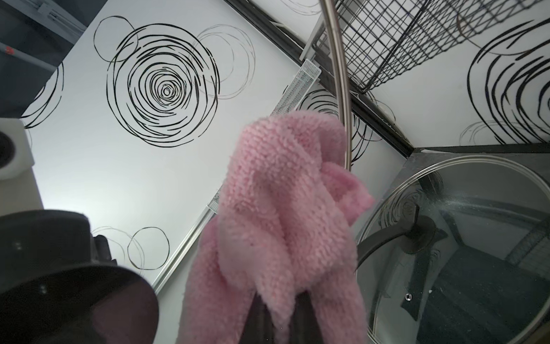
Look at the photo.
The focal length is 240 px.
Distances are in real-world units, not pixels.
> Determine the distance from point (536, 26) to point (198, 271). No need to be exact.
466 millimetres
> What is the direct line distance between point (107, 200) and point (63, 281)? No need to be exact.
754 millimetres
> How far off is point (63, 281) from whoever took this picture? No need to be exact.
68 millimetres
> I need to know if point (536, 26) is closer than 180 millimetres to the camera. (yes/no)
no
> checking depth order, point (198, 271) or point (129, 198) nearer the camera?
point (198, 271)
